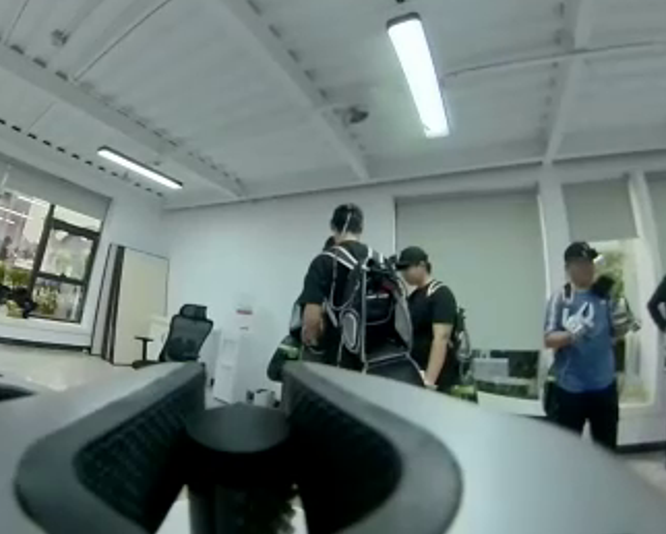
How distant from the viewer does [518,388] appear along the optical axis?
313.4cm

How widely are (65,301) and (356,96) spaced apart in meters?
4.89

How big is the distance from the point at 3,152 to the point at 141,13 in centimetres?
339.8

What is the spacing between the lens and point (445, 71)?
6.798 feet

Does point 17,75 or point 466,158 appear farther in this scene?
point 466,158

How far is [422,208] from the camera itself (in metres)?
3.59

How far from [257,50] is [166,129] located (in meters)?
1.75

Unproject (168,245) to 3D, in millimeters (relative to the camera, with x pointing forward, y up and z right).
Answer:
(4719, 299, -2705)

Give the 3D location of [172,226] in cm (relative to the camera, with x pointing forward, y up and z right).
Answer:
(474.4, 62.3, -266.0)

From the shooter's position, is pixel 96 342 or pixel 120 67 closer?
pixel 120 67

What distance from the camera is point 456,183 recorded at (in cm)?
339.0

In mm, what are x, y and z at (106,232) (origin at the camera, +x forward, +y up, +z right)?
(4038, 430, -3499)

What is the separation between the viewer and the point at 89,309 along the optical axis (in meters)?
3.91

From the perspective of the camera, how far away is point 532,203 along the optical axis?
3179 millimetres

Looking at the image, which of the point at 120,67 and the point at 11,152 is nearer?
the point at 120,67

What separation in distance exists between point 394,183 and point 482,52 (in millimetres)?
1861

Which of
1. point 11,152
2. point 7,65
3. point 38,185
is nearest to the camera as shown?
point 7,65

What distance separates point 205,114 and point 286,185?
1.52m

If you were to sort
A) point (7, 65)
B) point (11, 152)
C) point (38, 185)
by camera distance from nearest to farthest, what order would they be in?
point (7, 65) < point (11, 152) < point (38, 185)

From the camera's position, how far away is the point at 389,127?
9.177 feet

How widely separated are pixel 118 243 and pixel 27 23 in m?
3.62

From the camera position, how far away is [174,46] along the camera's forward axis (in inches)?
66.21

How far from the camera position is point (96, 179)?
12.325ft
